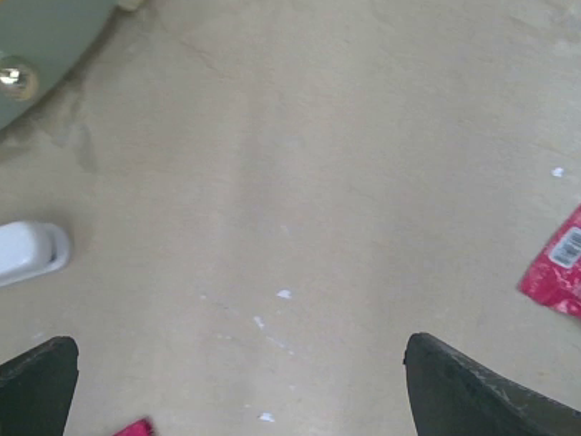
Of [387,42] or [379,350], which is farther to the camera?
[387,42]

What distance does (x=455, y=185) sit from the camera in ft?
1.04

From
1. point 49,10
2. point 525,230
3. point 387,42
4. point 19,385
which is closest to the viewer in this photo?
point 19,385

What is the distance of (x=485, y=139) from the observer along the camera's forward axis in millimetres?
318

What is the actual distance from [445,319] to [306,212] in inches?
3.88

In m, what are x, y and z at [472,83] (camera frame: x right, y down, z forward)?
(0.103, -0.075, 0.323)

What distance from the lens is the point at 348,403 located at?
0.31 meters

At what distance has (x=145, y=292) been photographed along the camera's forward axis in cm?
33.3

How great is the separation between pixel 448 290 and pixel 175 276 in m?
0.16

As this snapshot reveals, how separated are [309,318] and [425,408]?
0.19 m

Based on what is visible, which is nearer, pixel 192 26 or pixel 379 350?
pixel 379 350

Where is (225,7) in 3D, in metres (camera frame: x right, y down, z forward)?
(-0.040, -0.129, 0.349)

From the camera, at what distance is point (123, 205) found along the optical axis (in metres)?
0.34

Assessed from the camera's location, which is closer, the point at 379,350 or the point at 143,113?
the point at 379,350

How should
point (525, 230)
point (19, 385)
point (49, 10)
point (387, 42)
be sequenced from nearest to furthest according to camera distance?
point (19, 385)
point (49, 10)
point (525, 230)
point (387, 42)

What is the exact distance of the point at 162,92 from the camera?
34.7 cm

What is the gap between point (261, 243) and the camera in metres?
0.33

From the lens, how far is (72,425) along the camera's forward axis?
0.33 metres

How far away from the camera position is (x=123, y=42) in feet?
1.16

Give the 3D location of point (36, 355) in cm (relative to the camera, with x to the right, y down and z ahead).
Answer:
(-5.8, 3.1, 12.2)

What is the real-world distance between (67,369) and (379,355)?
20.7 centimetres

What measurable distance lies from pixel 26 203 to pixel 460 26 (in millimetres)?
285

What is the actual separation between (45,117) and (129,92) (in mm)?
59
